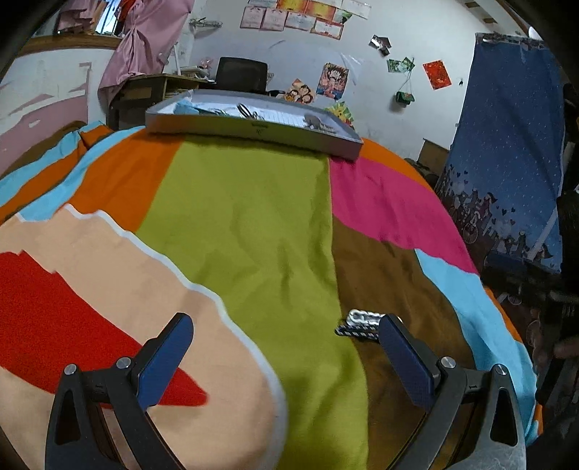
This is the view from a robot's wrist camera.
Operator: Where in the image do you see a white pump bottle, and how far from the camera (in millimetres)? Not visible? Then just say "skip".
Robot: skip
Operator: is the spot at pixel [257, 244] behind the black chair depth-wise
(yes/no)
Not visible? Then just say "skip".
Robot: no
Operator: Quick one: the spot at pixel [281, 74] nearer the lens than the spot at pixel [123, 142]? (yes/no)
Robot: no
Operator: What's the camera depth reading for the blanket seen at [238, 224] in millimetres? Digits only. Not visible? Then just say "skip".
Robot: 232
